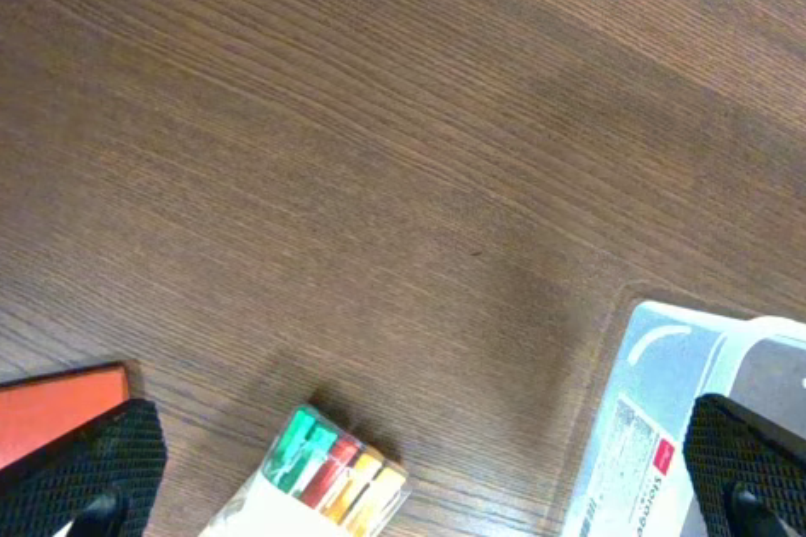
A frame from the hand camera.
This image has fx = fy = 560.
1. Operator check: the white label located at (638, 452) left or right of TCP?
right
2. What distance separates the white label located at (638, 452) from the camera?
around 23.9 cm
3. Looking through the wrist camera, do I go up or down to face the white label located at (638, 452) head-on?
down
